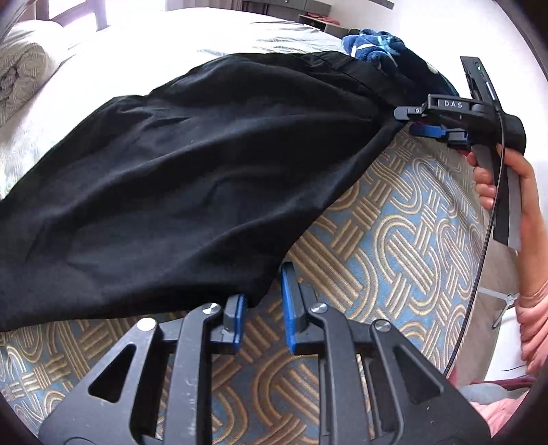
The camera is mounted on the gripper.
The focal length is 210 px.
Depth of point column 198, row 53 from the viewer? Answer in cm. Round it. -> Roughly 32 centimetres.
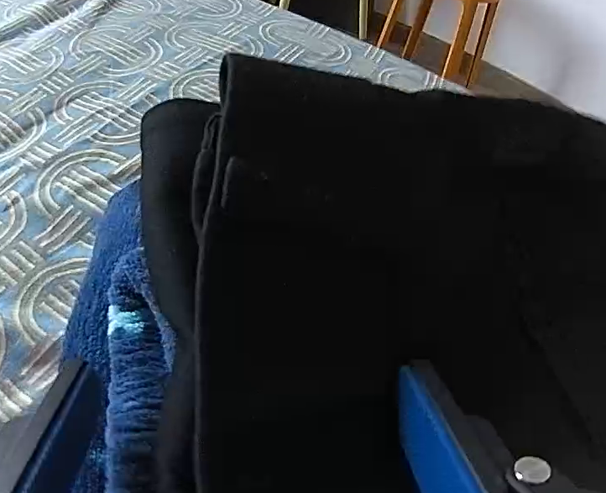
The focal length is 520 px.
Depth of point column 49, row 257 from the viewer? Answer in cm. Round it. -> Roughly 23 centimetres.
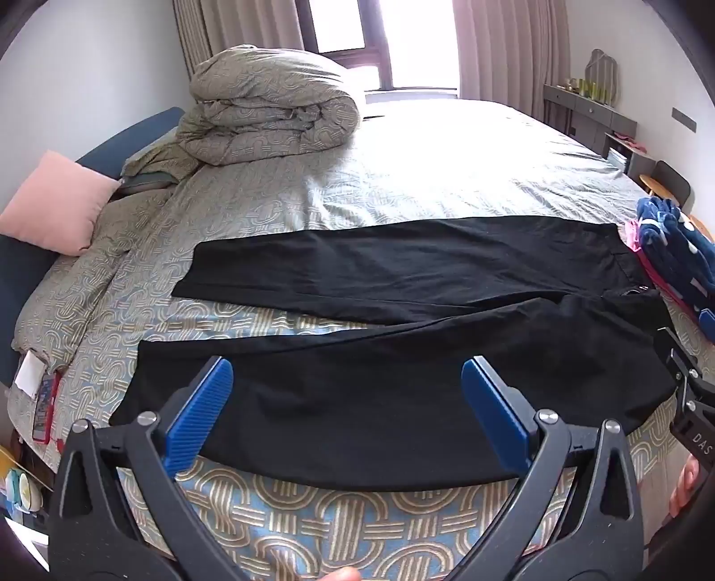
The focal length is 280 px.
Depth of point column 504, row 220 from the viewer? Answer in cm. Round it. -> Roughly 43 centimetres.
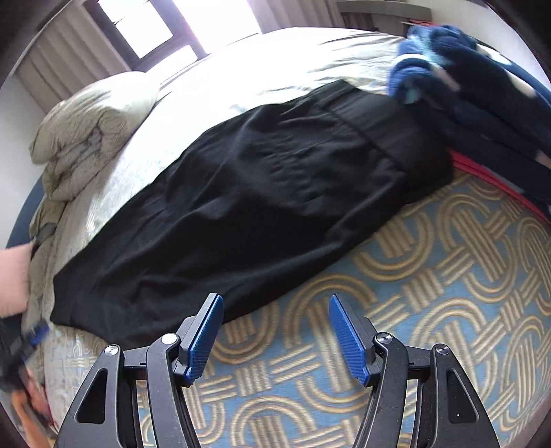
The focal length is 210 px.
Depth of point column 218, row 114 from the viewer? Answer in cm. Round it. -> Roughly 32 centimetres.
